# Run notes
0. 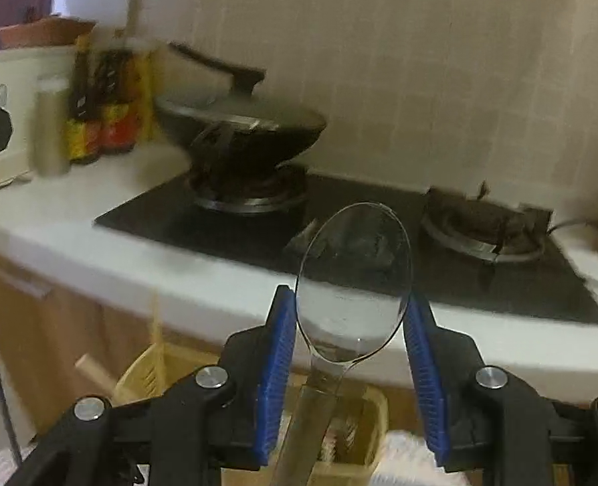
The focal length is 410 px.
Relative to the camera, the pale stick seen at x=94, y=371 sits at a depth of 247 mm.
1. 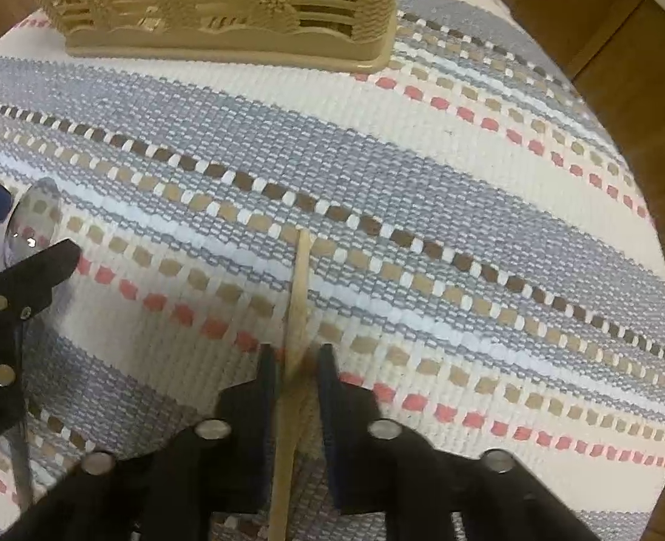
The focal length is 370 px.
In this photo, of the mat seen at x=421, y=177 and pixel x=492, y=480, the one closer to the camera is pixel x=492, y=480.
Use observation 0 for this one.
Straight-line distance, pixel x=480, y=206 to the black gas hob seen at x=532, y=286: 186 mm.
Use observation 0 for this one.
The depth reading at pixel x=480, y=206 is 637 mm.
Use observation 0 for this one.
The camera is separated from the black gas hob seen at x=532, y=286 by 499 mm.
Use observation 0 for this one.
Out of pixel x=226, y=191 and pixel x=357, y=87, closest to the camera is pixel x=226, y=191.
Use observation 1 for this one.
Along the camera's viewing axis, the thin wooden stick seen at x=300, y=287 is 134 mm out.
